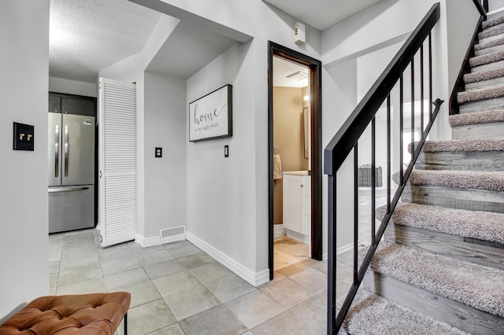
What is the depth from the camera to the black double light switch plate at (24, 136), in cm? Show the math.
Edges: (23, 123), (23, 150)
Real size parallel to the image plane ~ 12.7 cm
Size in the image = 150 - 123 = 27 px
Focal length ~ 240 px
Distance from the camera = focal length * real size / size in the image = 240 * 12.7 / 27 = 112.9 cm
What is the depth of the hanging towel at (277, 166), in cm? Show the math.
Edges: (277, 153), (277, 179)
Real size parallel to the image plane ~ 38.4 cm
Size in the image = 179 - 153 = 26 px
Distance from the camera = focal length * real size / size in the image = 240 * 38.4 / 26 = 354.5 cm
